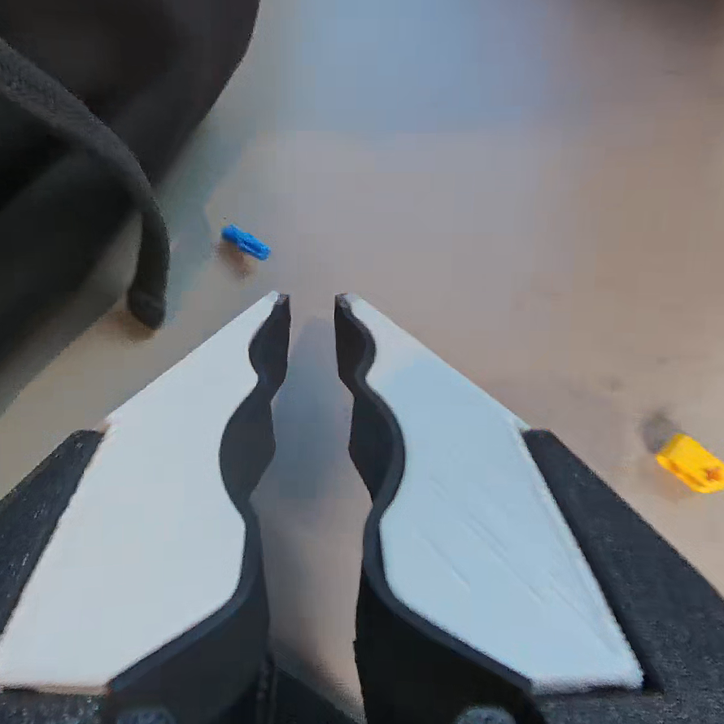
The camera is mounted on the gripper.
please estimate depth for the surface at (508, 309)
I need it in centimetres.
18.7 cm.

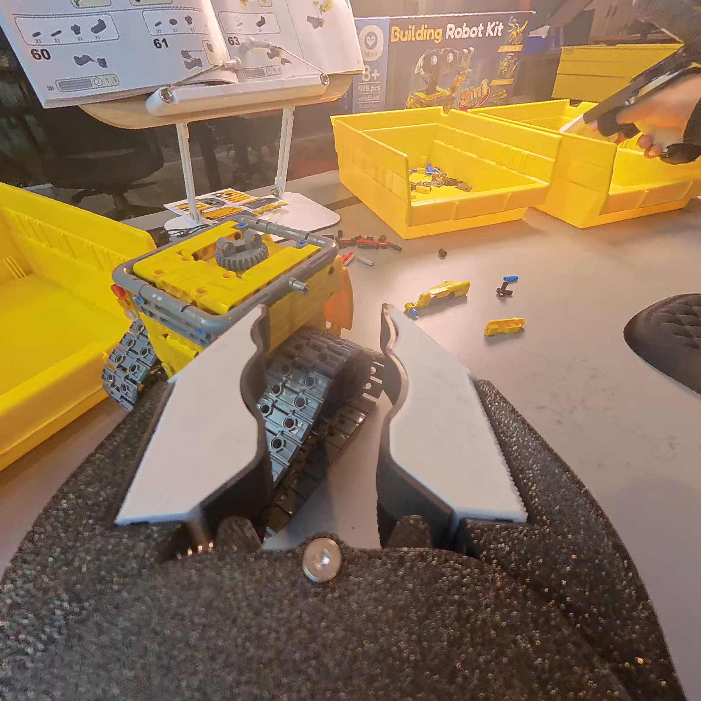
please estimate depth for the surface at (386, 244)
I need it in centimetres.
43.3 cm.

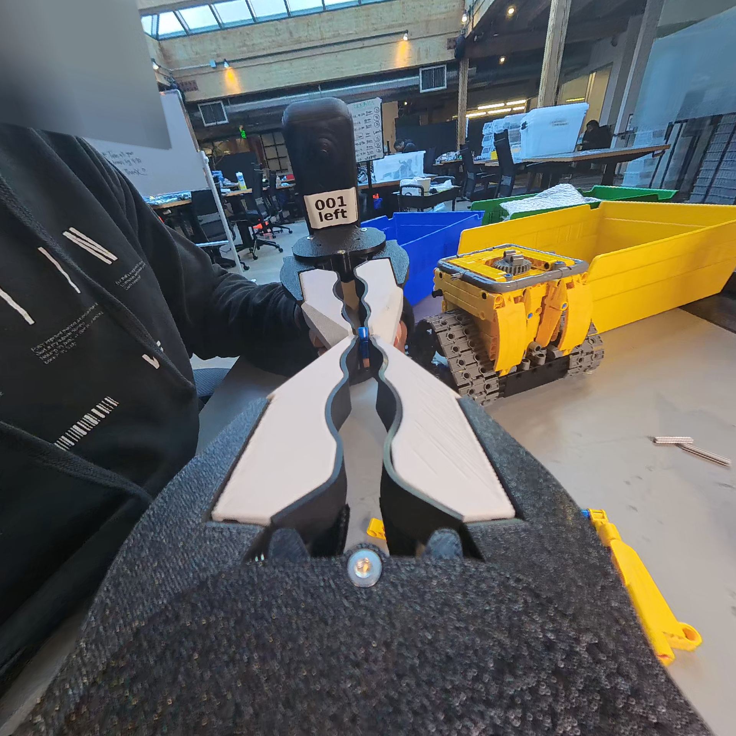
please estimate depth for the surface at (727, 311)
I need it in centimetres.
37.3 cm.

